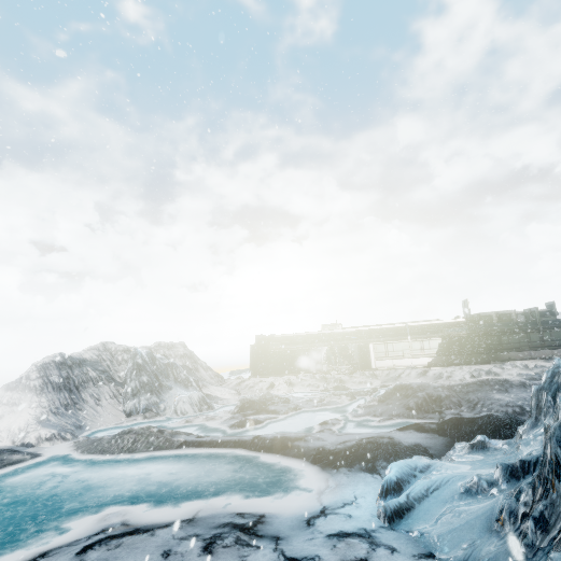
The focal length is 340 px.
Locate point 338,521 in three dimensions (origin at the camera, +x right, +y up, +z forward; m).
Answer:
(1.41, -5.81, 8.04)

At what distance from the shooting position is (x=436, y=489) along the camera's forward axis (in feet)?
27.2

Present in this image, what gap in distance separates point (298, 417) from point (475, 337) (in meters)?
21.6

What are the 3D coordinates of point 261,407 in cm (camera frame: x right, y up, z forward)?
(-125, -875, 2328)

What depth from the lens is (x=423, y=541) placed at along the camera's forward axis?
6802 millimetres

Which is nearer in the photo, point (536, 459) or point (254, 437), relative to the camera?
point (536, 459)

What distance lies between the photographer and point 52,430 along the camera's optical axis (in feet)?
66.2

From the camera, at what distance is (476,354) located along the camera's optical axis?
32.9 m

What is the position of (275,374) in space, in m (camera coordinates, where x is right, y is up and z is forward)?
(-0.50, -10.91, 39.21)

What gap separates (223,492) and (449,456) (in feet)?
24.4

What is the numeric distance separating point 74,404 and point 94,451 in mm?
9068

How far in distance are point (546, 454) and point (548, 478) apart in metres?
0.39

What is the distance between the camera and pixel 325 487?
10601 millimetres

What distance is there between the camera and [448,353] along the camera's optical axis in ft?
111

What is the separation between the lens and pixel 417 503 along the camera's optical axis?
8050 mm

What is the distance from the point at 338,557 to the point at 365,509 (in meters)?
2.50

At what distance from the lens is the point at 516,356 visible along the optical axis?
31.8m

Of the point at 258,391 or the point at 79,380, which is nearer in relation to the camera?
the point at 79,380

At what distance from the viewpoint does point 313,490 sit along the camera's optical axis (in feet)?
34.7

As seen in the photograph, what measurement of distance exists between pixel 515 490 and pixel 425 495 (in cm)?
257

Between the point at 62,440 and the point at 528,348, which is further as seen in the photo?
the point at 528,348

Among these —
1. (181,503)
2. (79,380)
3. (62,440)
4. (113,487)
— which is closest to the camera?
(181,503)

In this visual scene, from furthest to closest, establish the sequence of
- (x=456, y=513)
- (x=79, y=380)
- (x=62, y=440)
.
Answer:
1. (x=79, y=380)
2. (x=62, y=440)
3. (x=456, y=513)
